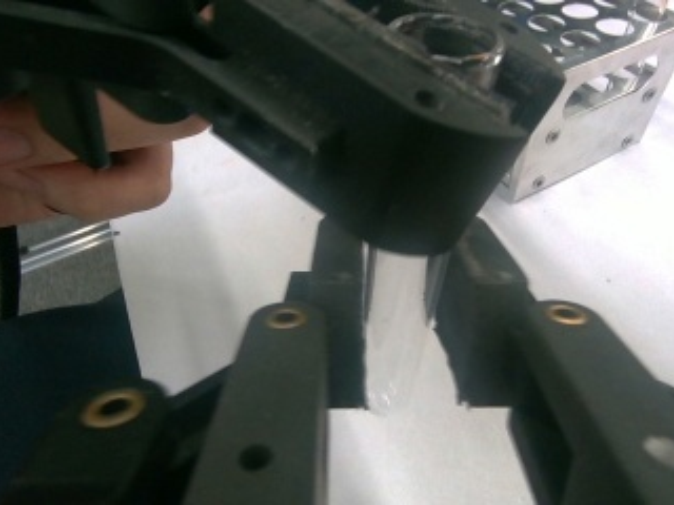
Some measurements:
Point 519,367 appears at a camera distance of 7 centimetres.
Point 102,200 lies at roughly 14 centimetres from the camera.
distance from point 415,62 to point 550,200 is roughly 21 centimetres
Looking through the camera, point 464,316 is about 8 centimetres away.
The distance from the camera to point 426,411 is 18 centimetres.
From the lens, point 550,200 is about 25 centimetres away.
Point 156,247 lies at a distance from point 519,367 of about 23 centimetres.
